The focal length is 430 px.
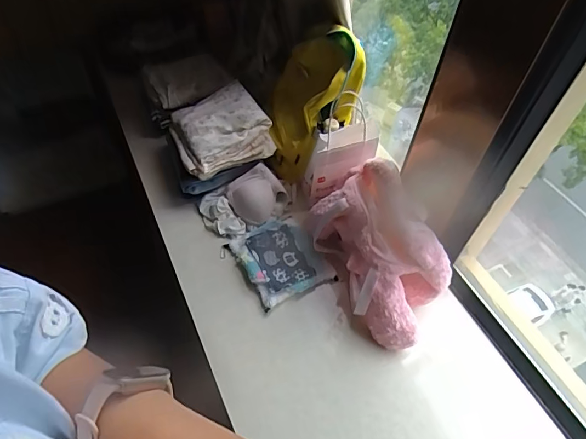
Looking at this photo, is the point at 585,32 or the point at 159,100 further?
the point at 159,100

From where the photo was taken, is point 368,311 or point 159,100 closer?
point 368,311

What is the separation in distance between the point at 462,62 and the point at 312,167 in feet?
1.419

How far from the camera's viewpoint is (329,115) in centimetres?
108.4

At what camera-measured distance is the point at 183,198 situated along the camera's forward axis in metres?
1.242

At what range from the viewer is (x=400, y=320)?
3.023 ft

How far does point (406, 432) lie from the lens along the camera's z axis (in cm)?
86.0

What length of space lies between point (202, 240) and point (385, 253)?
495 millimetres

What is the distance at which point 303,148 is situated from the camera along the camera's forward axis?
1174 millimetres

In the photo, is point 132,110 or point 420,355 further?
point 132,110

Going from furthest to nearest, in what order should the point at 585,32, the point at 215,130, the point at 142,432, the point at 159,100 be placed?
the point at 159,100
the point at 215,130
the point at 585,32
the point at 142,432

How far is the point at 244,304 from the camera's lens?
1.022 m

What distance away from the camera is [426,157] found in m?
1.074

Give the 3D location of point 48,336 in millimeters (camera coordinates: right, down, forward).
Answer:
(-183, 88, 313)

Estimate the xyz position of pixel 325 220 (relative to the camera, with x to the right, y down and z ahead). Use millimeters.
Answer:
(77, 3, 1018)

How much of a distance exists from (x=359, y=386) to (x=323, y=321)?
0.543ft

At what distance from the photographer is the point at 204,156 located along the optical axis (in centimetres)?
110.5

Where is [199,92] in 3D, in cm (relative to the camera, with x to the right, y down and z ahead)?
(-29.3, -39.9, 134.0)

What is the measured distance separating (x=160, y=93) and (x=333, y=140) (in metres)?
0.605

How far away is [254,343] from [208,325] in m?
0.118

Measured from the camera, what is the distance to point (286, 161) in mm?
1245

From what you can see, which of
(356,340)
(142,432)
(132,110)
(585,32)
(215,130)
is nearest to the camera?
(142,432)

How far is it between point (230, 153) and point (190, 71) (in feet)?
1.734
